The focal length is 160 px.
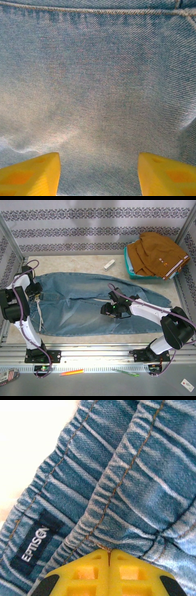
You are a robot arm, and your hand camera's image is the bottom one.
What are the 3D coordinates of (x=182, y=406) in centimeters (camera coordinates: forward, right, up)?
(7.3, 4.0, 4.3)

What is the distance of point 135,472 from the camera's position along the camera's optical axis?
82 millimetres

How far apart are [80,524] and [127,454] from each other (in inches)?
1.84

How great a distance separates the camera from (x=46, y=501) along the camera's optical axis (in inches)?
3.94

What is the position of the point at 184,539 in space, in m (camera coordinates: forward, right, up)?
(0.080, 0.045, -0.022)

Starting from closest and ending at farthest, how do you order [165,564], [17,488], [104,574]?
1. [104,574]
2. [165,564]
3. [17,488]

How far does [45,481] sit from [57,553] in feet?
0.149

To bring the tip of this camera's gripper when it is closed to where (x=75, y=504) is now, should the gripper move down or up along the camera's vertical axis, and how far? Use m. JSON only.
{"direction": "up", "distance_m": 0.031}

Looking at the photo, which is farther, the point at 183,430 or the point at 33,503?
the point at 33,503

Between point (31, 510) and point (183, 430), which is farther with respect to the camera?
point (31, 510)

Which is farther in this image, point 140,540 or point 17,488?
point 17,488

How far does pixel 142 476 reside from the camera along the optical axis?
0.081 metres

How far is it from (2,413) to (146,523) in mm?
104

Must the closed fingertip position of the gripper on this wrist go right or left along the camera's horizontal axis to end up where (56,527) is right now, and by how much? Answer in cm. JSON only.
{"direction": "left", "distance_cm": 3.3}

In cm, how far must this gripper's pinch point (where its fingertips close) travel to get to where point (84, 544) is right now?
1.6

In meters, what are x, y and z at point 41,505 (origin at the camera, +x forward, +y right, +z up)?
(0.101, -0.034, -0.004)

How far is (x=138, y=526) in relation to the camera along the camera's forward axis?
0.085 metres

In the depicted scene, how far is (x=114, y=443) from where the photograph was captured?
8.9 centimetres

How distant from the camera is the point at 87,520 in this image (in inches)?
3.64

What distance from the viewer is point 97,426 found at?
8.9cm

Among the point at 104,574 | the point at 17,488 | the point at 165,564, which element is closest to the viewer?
the point at 104,574

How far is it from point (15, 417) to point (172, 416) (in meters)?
0.088

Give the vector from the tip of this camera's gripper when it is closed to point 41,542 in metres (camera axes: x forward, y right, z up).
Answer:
(0.012, -0.043, 0.007)

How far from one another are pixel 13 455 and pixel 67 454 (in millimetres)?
36

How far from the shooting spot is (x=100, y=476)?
9.2 centimetres

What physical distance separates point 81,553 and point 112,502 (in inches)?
1.43

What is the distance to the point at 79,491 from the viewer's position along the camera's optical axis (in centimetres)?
9.7
